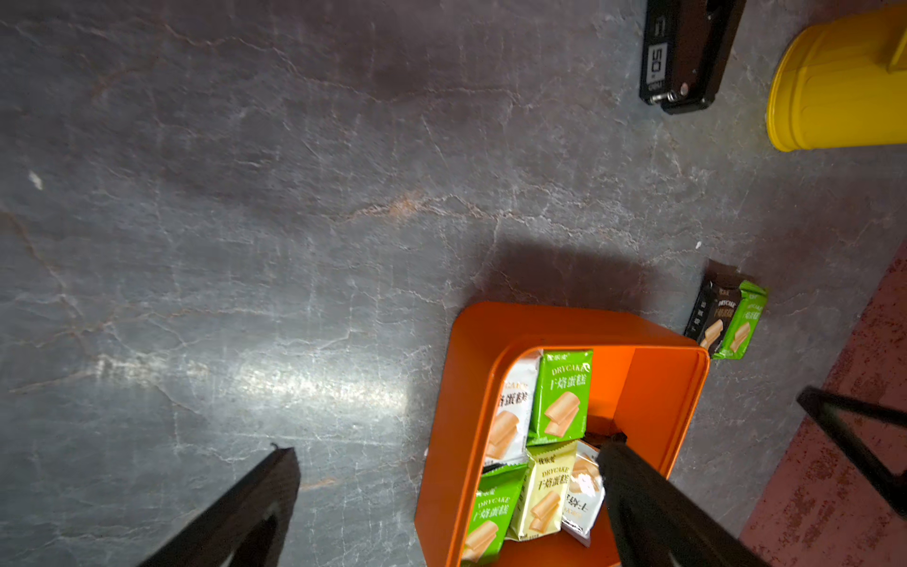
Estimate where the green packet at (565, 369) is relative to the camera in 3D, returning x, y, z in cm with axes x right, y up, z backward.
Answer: [7.9, -5.6, -21.8]
